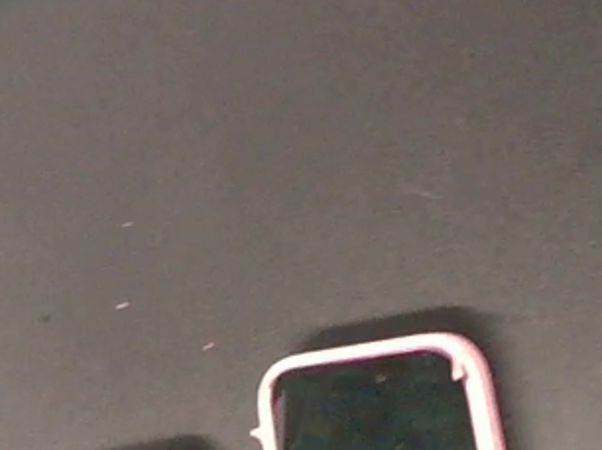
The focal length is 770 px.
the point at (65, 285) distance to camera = 0.33 m
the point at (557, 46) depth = 0.22 m
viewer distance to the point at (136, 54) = 0.31 m
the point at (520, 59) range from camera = 0.22 m
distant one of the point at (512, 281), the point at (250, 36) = the point at (250, 36)
